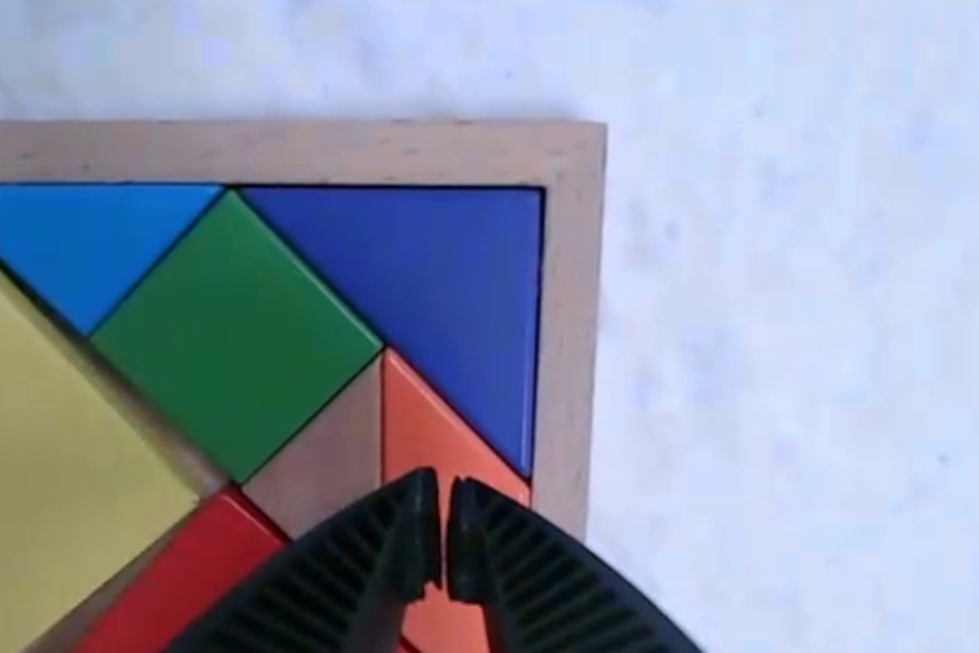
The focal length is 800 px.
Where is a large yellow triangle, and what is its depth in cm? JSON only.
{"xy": [32, 487], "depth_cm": 13.7}
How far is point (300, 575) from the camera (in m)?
0.103
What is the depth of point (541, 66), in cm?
13.1
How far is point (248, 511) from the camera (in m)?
0.139
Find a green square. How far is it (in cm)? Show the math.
Pixel: (234, 339)
Opposite edges: (159, 264), (311, 415)
Size in the image = sqrt((311 - 159)^2 + (415 - 264)^2) = 214 px
Real size: about 3.4 cm
Distance from the camera = focal length * real size / size in the image = 800 * 3.4 / 214 = 12.7 cm
